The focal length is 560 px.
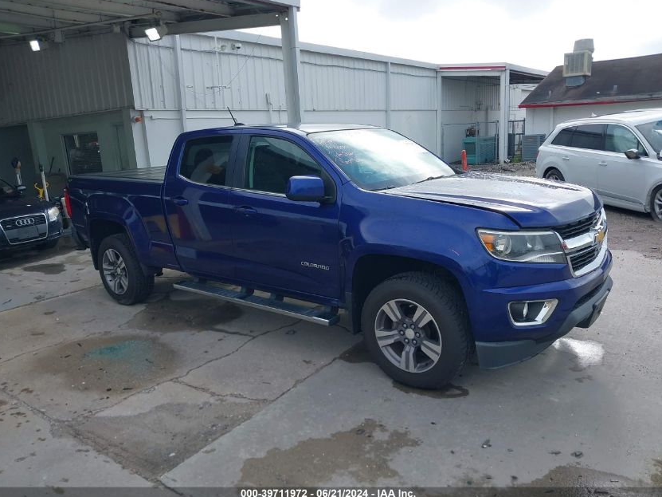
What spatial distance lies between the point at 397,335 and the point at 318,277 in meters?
0.83

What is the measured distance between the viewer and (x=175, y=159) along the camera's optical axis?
5.74m

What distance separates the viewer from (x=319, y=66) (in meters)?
16.6

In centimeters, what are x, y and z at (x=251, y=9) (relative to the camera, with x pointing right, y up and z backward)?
(-138, 414, -982)

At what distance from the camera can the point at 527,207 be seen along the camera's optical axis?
381 cm

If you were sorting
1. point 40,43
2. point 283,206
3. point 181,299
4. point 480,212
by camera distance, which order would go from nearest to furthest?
point 480,212, point 283,206, point 181,299, point 40,43

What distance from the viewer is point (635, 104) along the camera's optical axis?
21.4m

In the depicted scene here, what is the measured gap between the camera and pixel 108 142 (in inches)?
497

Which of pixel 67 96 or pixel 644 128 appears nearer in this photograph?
pixel 644 128

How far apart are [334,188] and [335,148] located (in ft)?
1.66

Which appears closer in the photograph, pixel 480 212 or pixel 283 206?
pixel 480 212

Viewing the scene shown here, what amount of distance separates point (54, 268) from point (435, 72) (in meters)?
18.4

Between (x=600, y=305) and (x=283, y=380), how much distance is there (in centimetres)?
246

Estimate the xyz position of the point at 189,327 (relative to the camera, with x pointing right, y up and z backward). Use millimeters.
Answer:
(-1449, -810, -5807)

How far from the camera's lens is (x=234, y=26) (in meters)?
10.1

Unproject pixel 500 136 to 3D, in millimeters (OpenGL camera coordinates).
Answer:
(7082, 4689, -23568)

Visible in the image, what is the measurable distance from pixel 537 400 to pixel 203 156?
3702 mm

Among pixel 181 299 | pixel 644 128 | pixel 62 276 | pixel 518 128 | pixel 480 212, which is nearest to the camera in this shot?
pixel 480 212

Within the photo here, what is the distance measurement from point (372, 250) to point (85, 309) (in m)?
4.07

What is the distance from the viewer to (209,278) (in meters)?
5.62

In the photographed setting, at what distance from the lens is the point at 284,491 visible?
3.15 m

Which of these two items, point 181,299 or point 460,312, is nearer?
point 460,312

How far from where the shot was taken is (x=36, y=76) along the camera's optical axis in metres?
13.5
